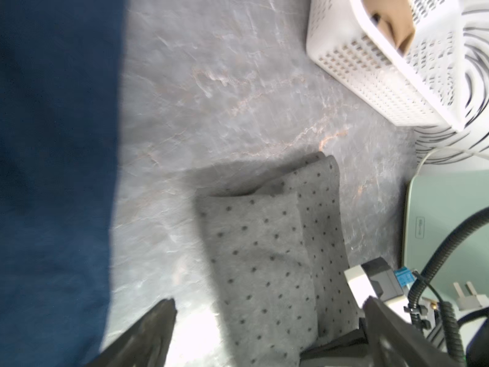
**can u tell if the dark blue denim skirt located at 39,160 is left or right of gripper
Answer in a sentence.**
Relative to the end effector, the dark blue denim skirt located at 39,160 falls on the left.

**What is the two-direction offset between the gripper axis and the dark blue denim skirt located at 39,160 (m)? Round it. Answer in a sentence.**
It's 0.15 meters to the left and 0.04 meters up in the gripper's frame.

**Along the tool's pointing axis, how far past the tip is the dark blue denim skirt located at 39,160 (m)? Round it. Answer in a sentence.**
For the fingertips to be even with the dark blue denim skirt located at 39,160, the arm must advance 0.07 meters.

